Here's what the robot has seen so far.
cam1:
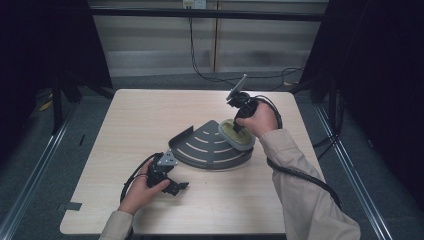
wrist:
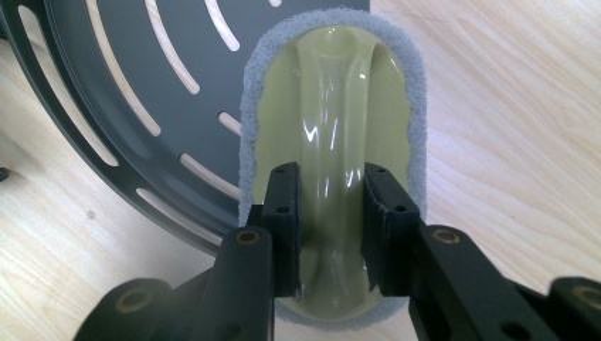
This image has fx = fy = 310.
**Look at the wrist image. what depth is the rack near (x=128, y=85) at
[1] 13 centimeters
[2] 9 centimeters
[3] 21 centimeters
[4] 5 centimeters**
3

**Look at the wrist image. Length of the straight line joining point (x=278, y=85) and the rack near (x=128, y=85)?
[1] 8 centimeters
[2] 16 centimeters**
2

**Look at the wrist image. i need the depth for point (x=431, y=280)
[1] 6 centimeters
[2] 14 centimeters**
1

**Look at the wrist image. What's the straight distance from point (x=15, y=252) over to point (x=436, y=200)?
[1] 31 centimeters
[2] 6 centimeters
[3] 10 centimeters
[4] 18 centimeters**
1

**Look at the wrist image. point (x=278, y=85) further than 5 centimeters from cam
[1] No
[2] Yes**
2

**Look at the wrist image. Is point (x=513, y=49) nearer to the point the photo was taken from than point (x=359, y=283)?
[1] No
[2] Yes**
1

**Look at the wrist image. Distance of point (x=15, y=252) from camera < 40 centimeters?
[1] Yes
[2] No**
1

